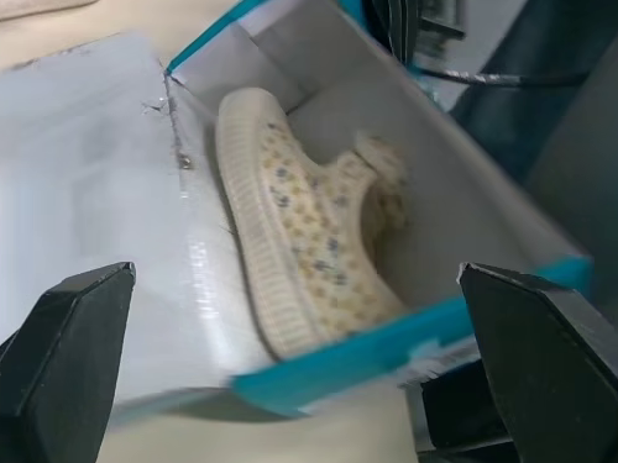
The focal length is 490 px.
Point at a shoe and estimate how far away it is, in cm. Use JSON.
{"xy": [309, 217], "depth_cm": 21.0}
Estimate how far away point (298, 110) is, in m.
0.28
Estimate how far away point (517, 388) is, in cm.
8.0
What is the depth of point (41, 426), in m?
0.06
